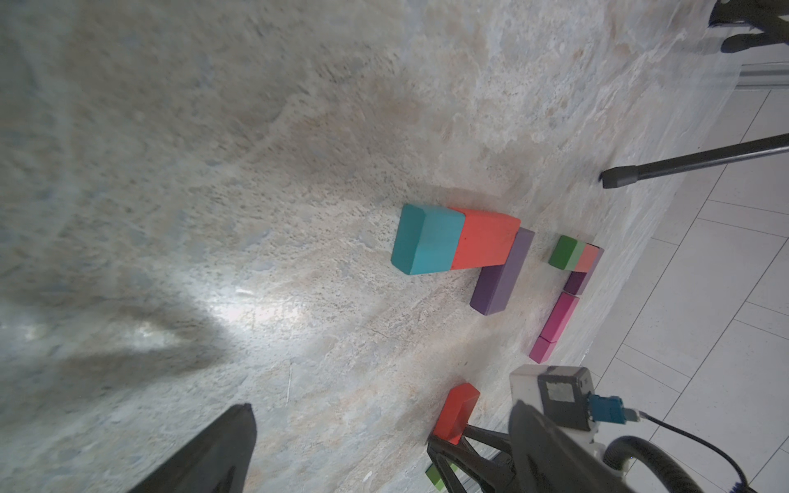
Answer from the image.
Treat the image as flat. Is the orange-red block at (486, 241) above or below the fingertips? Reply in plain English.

In the image, the orange-red block at (486, 241) is above the fingertips.

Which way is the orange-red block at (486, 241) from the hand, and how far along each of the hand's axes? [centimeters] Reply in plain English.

5.8 centimetres to the right, 2.5 centimetres up and 8.1 centimetres forward from the fingertips.

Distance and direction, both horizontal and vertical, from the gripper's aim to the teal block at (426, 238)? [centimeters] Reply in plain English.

Move the gripper 2.0 centimetres to the right and 3.9 centimetres up.

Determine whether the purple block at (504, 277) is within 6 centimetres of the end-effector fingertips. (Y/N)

N

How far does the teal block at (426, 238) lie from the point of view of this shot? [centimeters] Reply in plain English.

The camera is 12.6 centimetres from the teal block at (426, 238).

